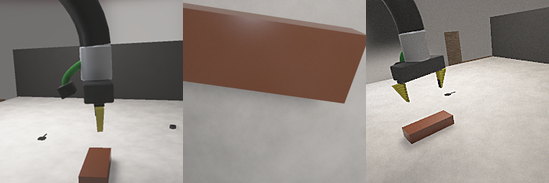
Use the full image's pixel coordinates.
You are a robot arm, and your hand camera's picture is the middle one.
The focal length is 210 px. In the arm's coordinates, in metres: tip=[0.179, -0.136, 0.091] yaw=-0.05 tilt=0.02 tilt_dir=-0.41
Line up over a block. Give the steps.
Block: pixel (262, 52)
Going straight down, the gripper lands at: (268, 67)
Gap right in the image ~ -0.005 m
Gap up in the image ~ 0.011 m
Image right, in the arm's axes = (cos(yaw), sin(yaw)) = (cos(-0.05), sin(-0.05)) = (0.999, -0.050)
Image up, in the arm's axes = (-sin(yaw), cos(yaw)) = (0.050, 0.999)
Move = gap right * image right + gap up * image up = -0.005 * (0.999, -0.050) + 0.011 * (0.050, 0.999) = (-0.004, 0.011) m
Target = tip + move = (0.179, -0.136) + (-0.004, 0.011) = (0.175, -0.125) m
Length of the move = sqrt((-0.004)**2 + 0.011**2) = 0.012 m
Lined up already (within 0.02 m)? 0.012 < 0.02, so yes
